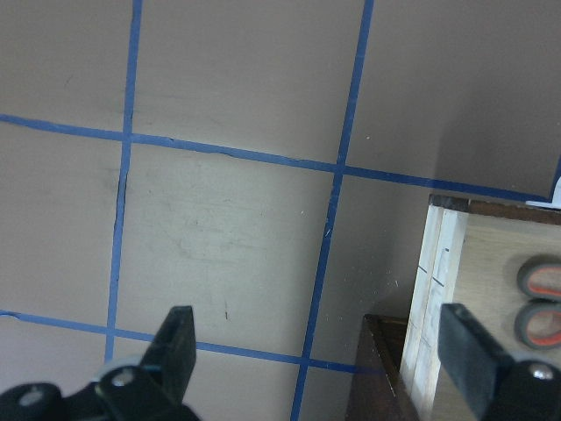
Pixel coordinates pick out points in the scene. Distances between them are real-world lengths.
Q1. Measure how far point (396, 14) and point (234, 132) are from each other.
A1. about 21.1 centimetres

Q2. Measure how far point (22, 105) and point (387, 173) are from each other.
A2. about 41.3 centimetres

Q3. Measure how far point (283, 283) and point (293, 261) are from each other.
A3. about 2.9 centimetres

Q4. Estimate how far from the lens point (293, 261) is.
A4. about 47.6 centimetres

